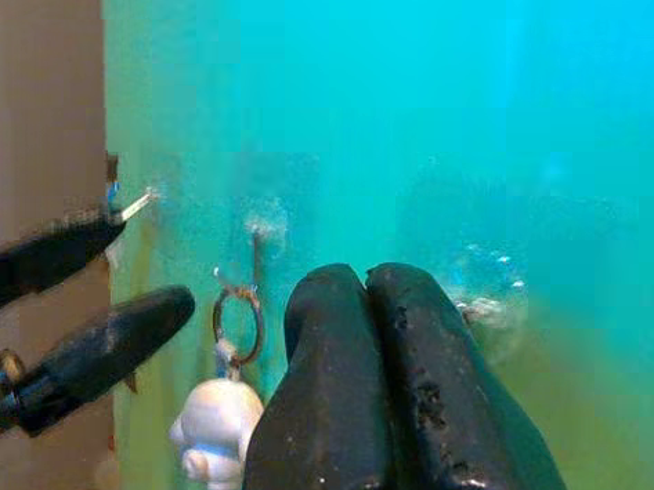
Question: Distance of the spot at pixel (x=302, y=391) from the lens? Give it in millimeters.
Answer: 65 mm

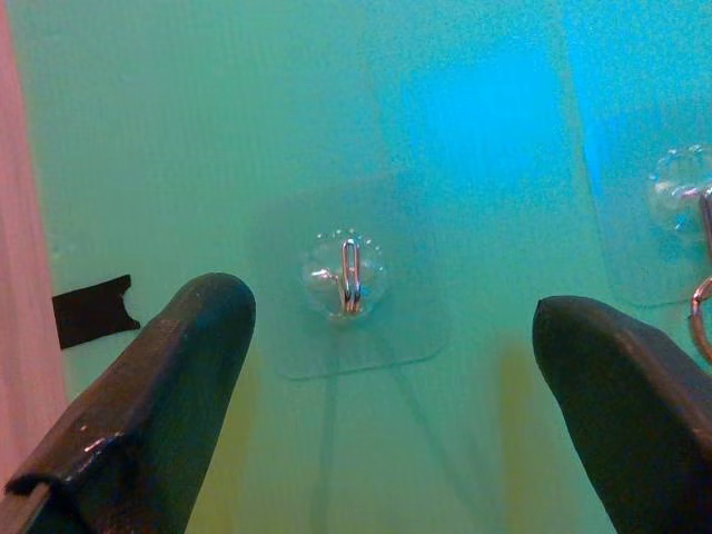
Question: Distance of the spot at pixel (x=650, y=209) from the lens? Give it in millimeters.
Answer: 127 mm

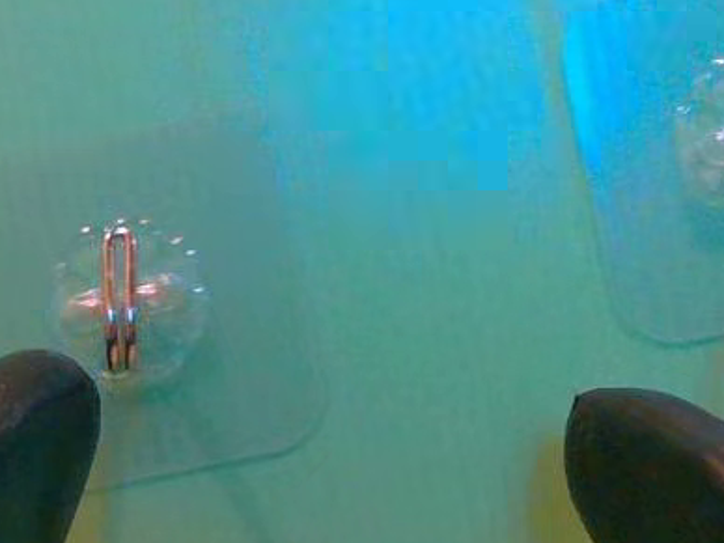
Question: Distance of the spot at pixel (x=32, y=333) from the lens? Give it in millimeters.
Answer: 120 mm

